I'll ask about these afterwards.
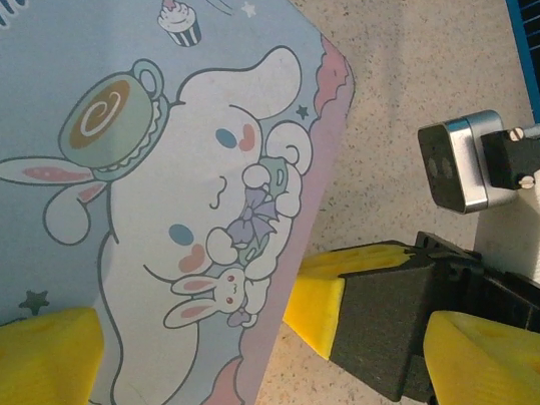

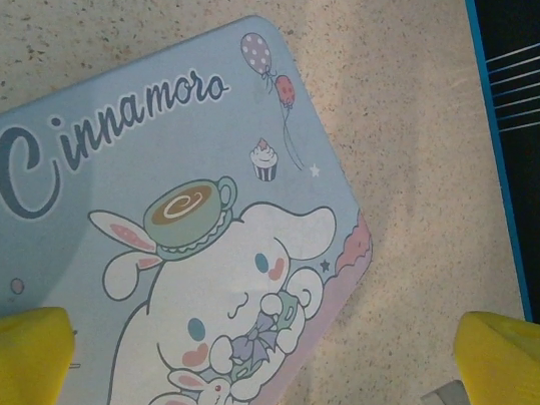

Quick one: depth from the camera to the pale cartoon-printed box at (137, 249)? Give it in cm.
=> The distance between the lens and the pale cartoon-printed box at (137, 249) is 11.6 centimetres.
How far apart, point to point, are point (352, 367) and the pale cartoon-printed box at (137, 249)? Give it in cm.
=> Straight-line distance, point (352, 367) to the pale cartoon-printed box at (137, 249): 23.4 centimetres.
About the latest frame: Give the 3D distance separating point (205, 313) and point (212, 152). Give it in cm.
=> The estimated distance from point (212, 152) to point (205, 313) is 5.4 centimetres.
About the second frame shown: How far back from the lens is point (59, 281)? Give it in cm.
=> Point (59, 281) sits 10.1 centimetres from the camera.
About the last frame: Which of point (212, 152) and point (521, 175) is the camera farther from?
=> Of the pair point (212, 152) and point (521, 175), the one farther out is point (521, 175).
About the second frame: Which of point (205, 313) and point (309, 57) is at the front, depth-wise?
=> Between point (205, 313) and point (309, 57), the one more in the foreground is point (205, 313).
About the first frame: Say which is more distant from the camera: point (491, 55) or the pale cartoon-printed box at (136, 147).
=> Between point (491, 55) and the pale cartoon-printed box at (136, 147), the greater distance from the camera belongs to point (491, 55).
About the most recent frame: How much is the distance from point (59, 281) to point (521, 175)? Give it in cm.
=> Going straight from point (59, 281) to point (521, 175) covers 66.7 centimetres.
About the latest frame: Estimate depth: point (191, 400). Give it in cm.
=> Judging by eye, point (191, 400) is 12.3 centimetres from the camera.
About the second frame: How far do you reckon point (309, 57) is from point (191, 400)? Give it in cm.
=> The direct distance between point (309, 57) and point (191, 400) works out to 25.5 centimetres.
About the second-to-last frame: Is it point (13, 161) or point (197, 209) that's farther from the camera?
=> Of point (13, 161) and point (197, 209), the one farther from the camera is point (197, 209).
